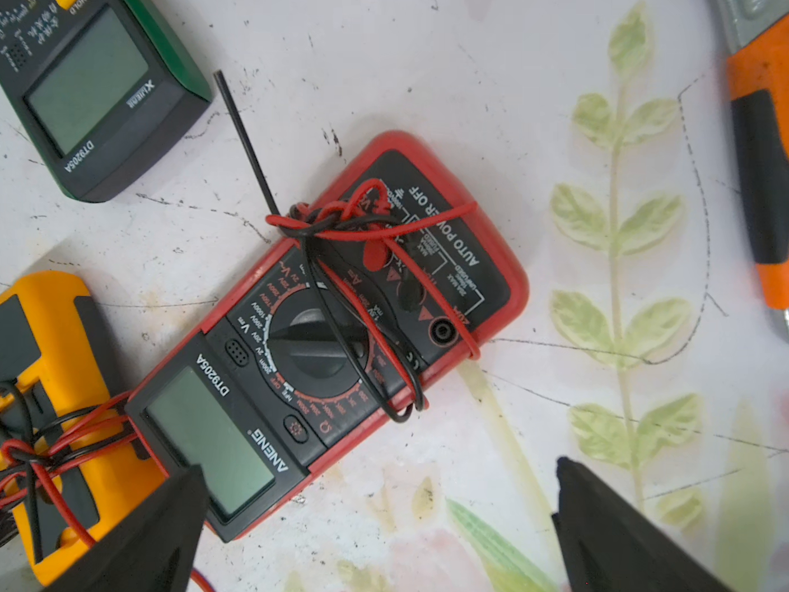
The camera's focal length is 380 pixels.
In this photo, with respect to the wrench located at <788, 168>, does the orange-and-black multimeter located at <33, 350> appear left or right? left
When the orange-and-black multimeter located at <33, 350> is moved to the wrench located at <788, 168>, is the motion up or down in the image? up
